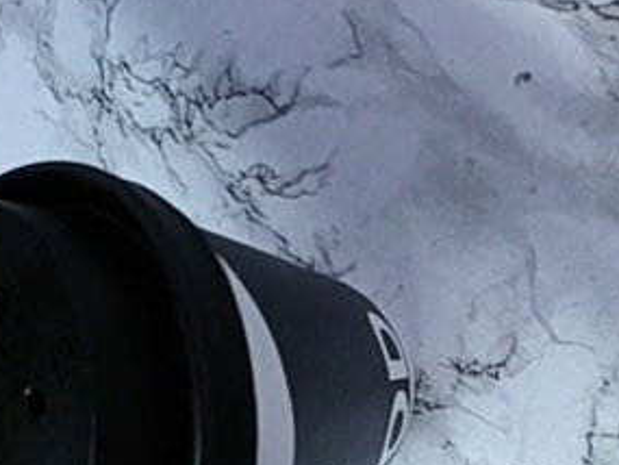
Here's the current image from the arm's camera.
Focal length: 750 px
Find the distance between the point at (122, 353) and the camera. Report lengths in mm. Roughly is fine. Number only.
95
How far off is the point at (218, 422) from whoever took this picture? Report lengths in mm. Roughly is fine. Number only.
95
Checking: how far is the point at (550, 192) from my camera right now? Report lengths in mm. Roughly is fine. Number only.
192
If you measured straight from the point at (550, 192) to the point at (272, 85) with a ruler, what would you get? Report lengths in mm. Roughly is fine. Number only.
95
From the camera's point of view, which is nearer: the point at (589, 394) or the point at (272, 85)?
point at (589, 394)
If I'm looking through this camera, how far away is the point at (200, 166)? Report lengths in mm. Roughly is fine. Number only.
245
